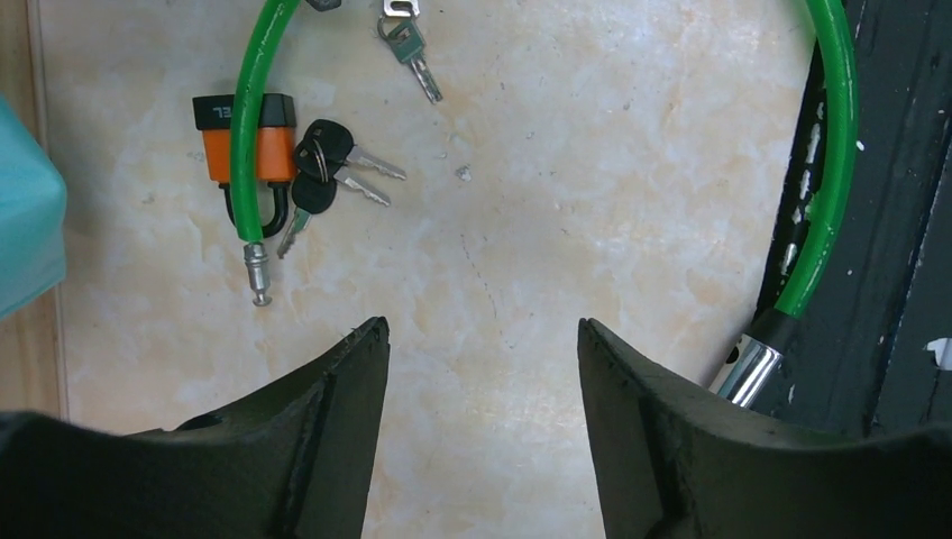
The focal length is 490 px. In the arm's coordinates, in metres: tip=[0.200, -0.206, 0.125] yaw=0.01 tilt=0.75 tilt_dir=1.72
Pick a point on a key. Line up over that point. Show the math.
Key: pixel (404, 39)
Going straight down, the gripper lands at: (510, 277)
Gap right in the image: about -0.054 m
Gap up in the image: about 0.122 m
Image right, in the arm's axes = (cos(yaw), sin(yaw)) = (cos(0.01), sin(0.01)) = (1.000, 0.010)
Image up, in the arm's axes = (-sin(yaw), cos(yaw)) = (-0.010, 1.000)
Move = gap right * image right + gap up * image up = -0.054 * (1.000, 0.010) + 0.122 * (-0.010, 1.000) = (-0.055, 0.121) m
Goal = tip + move = (0.200, -0.206) + (-0.055, 0.121) = (0.145, -0.085) m
Distance to move = sqrt((-0.055)^2 + 0.121^2) = 0.133 m
Lined up to begin with (within 0.02 m)? 0.133 >= 0.02, so no
